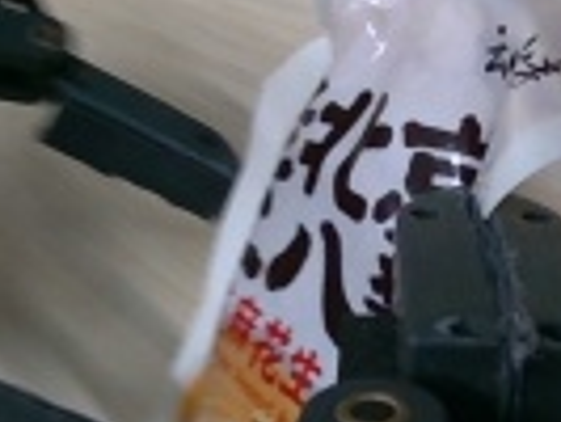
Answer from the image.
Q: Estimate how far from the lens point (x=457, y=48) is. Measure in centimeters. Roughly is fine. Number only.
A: 12
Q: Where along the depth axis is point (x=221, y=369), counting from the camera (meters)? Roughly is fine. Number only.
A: 0.15
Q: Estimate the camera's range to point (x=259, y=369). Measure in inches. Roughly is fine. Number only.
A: 6
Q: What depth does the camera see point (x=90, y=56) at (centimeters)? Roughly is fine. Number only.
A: 26
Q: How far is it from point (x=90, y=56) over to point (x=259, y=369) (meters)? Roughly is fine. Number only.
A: 0.14
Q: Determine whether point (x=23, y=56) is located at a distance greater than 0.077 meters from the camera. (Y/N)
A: Y
